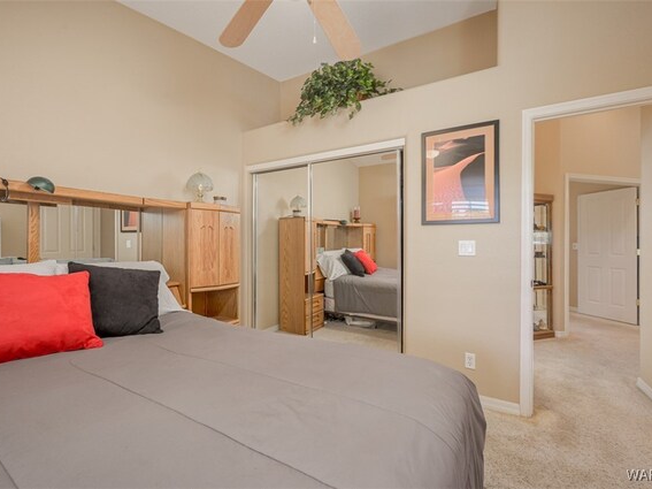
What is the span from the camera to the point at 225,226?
9.61ft

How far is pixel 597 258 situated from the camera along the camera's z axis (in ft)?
16.3

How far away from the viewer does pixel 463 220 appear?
238cm

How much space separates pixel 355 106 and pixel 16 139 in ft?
8.23

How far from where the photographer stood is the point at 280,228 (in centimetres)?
363

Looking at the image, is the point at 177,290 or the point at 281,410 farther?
the point at 177,290

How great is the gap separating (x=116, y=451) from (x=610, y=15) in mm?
3160

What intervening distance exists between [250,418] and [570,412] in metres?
2.47

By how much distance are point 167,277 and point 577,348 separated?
4.33 meters

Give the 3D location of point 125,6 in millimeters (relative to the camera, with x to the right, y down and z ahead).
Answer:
(-1700, -2019, 2664)

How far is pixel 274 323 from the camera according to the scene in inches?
145

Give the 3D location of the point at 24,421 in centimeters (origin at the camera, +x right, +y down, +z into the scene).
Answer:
(-80, 47, 83)

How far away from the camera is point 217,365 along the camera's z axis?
4.02ft

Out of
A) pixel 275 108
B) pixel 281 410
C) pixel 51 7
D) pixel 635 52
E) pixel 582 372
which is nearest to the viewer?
pixel 281 410

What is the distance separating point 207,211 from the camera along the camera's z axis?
278cm

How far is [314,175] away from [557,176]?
3299 millimetres

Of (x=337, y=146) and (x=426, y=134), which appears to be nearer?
(x=426, y=134)

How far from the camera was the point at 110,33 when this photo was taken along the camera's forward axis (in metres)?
2.57

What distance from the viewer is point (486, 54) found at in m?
2.95

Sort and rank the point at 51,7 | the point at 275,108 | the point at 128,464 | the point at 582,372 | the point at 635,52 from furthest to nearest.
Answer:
the point at 275,108 > the point at 582,372 > the point at 51,7 > the point at 635,52 > the point at 128,464

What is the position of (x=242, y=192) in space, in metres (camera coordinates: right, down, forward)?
(-0.99, -0.61, 3.70)

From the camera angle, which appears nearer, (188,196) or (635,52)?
(635,52)

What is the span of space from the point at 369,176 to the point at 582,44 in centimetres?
166
